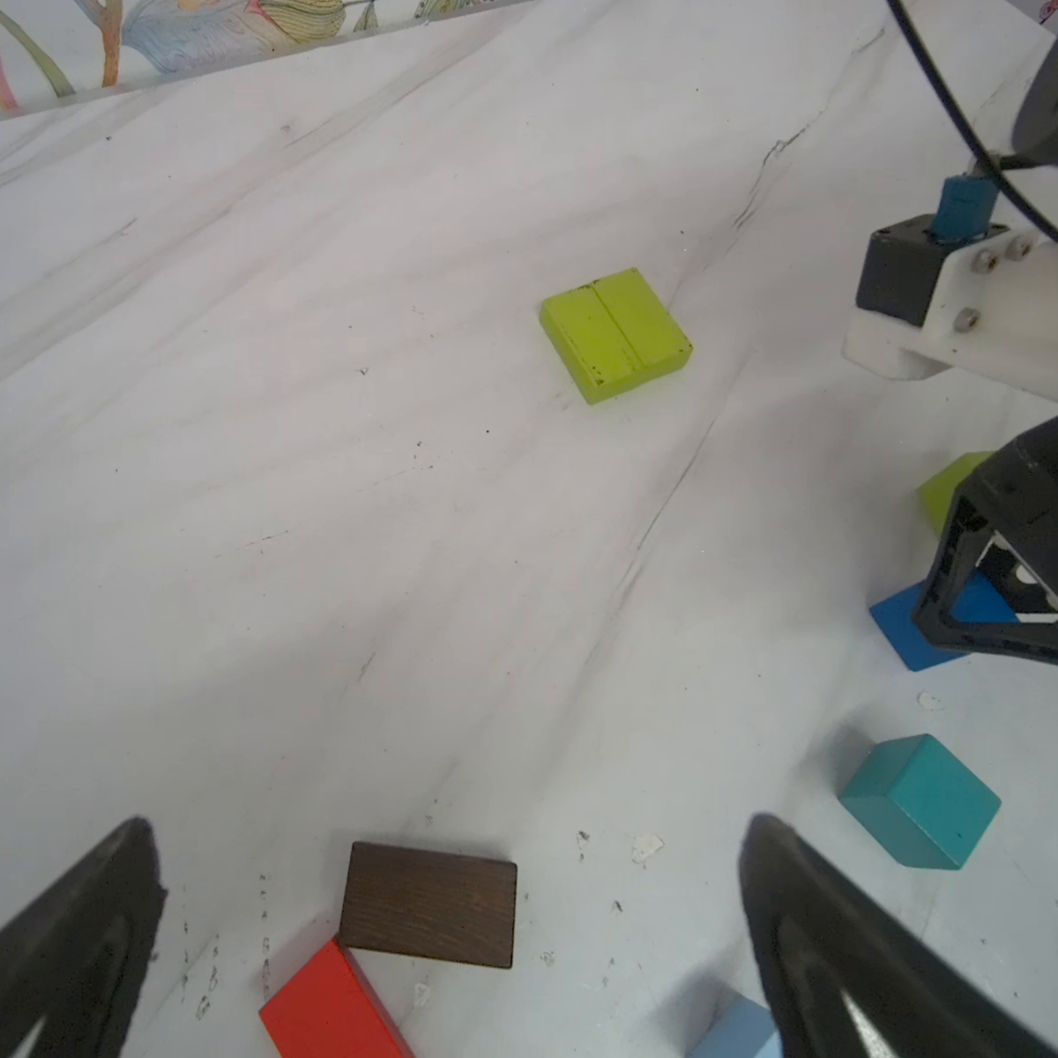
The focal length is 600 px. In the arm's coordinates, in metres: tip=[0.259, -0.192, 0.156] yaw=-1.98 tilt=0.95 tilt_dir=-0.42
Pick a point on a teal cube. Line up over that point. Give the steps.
Teal cube: pixel (915, 795)
Spot straight below the gripper: (439, 851)
Offset right in the picture ≈ 0.168 m
Offset up in the picture ≈ 0.015 m
Picture right, in the arm's axes = (cos(yaw), sin(yaw)) = (cos(-1.98), sin(-1.98)) = (-0.398, -0.917)
Picture up, in the arm's axes = (-sin(yaw), cos(yaw)) = (0.917, -0.398)
Move = offset right · picture right + offset up · picture up = 0.168 · (-0.398, -0.917) + 0.015 · (0.917, -0.398) = (-0.053, -0.160) m
Target = tip + move = (0.259, -0.192) + (-0.053, -0.160) = (0.206, -0.352) m
Distance to move = √((-0.053)² + (-0.160)²) = 0.169 m
Lined up to begin with (within 0.02 m)? 0.169 ≥ 0.02, so no
